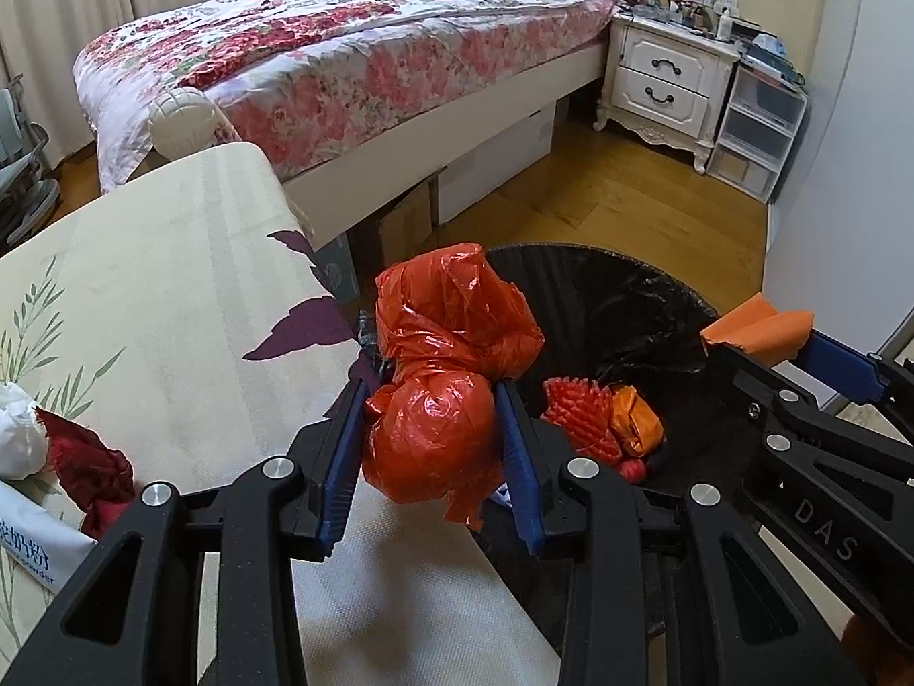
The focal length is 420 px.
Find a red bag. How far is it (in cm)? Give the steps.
Pixel: (456, 328)
Edge pixels: (445, 495), (464, 243)
Apparent size = √((464 − 445)² + (495 − 243)²) = 253 px
Real size ≈ 6.9 cm
Distance = focal length × real size ÷ apparent size = 420 × 6.9 ÷ 253 = 11.5 cm
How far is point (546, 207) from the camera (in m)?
1.273
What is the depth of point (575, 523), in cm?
6.4
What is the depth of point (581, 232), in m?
1.191
